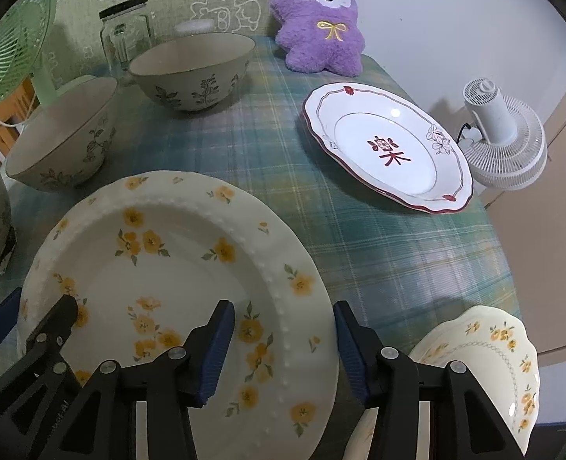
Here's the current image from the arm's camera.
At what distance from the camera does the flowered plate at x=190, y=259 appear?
0.133 m
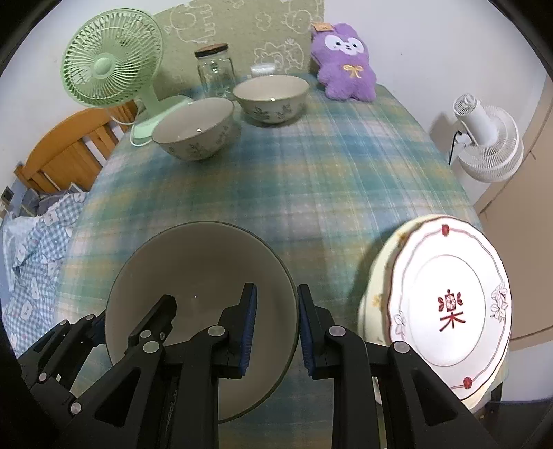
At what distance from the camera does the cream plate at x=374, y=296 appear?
0.149 m
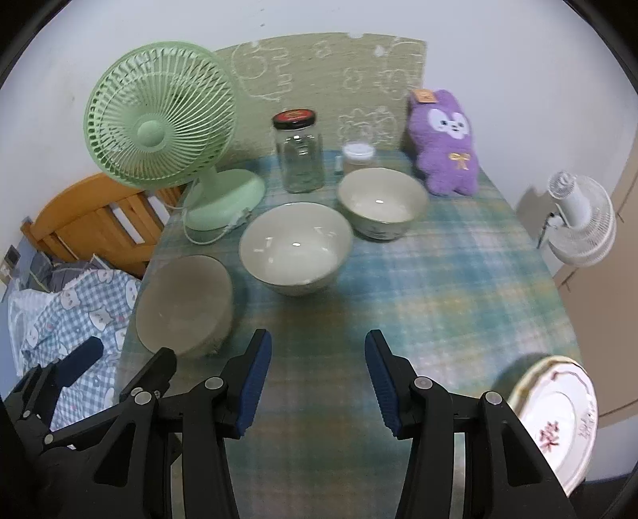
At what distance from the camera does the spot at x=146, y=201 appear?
0.531 m
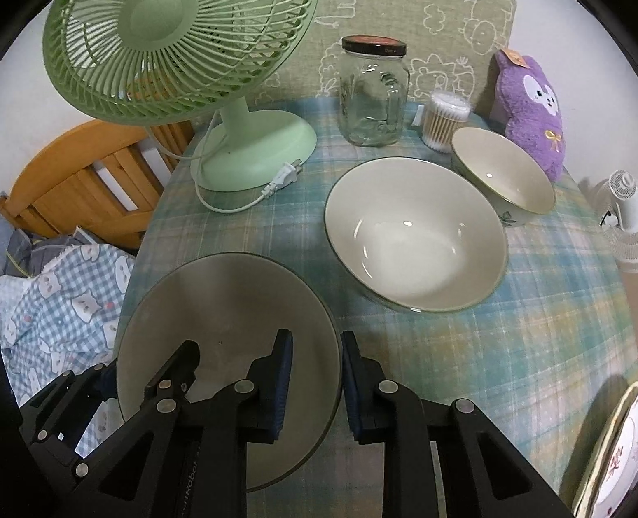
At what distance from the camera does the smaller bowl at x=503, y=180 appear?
0.222 m
